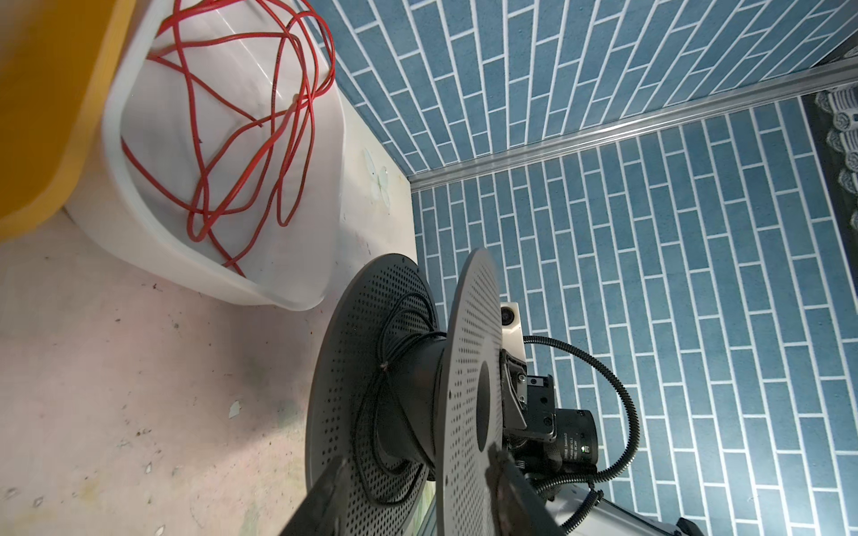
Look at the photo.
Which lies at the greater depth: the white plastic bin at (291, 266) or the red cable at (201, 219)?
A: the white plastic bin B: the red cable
A
